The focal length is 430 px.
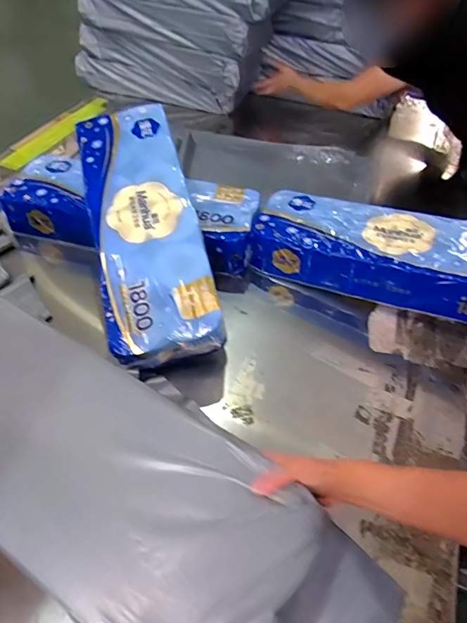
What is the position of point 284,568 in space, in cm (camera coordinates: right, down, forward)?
(4.8, 24.0, 39.8)

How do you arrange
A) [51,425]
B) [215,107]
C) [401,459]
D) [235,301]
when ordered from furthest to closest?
[215,107] → [235,301] → [401,459] → [51,425]

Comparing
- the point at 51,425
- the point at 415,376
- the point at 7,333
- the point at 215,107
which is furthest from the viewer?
the point at 215,107

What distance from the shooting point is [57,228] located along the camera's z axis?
105.2 centimetres

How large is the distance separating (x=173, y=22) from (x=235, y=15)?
0.234m

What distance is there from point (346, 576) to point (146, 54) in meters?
1.639

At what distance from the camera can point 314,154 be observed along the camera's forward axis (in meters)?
1.397

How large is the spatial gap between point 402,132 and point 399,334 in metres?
1.261

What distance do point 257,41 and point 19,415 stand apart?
59.22 inches

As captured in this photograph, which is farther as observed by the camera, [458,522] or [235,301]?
[235,301]

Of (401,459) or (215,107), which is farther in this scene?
(215,107)

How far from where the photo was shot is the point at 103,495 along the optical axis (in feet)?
1.423

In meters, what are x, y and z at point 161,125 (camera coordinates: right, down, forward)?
(-0.165, -0.425, 0.974)

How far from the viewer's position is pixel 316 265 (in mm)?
954

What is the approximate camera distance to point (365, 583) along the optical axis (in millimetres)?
587

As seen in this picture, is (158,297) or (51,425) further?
(158,297)

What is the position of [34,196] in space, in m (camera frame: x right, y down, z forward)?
(-0.477, -0.275, 1.020)

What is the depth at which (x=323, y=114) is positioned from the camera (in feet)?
5.180

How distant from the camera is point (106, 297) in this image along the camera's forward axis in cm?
79.0

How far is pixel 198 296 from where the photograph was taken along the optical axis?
30.72 inches

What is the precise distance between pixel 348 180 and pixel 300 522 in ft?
3.768

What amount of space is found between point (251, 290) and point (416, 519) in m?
0.663

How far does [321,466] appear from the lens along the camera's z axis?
1.530 ft
